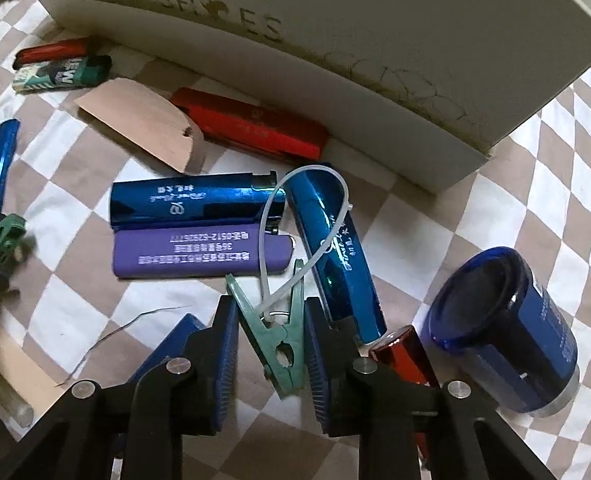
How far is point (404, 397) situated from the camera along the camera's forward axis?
6.6cm

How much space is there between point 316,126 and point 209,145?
5.2cm

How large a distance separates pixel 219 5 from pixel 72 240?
0.129 m

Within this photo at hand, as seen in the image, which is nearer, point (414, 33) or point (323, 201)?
point (414, 33)

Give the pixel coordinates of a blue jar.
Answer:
[508, 334]

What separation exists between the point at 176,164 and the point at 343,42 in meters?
0.086

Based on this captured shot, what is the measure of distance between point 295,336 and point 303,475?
0.243ft

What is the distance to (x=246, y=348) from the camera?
0.413 feet

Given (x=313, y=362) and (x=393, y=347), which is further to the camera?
(x=393, y=347)

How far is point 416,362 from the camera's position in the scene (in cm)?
11.4

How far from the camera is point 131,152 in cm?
13.9

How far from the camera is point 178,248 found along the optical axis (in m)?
0.125

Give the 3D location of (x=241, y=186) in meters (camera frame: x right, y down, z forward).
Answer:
(-0.022, -0.022, 0.128)

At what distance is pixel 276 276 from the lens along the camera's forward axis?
0.129m

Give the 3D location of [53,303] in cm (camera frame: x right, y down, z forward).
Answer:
(-12.2, 3.4, 12.3)

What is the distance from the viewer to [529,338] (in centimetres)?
8.5

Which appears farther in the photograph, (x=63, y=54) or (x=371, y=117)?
(x=63, y=54)

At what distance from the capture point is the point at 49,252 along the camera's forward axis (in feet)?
0.420
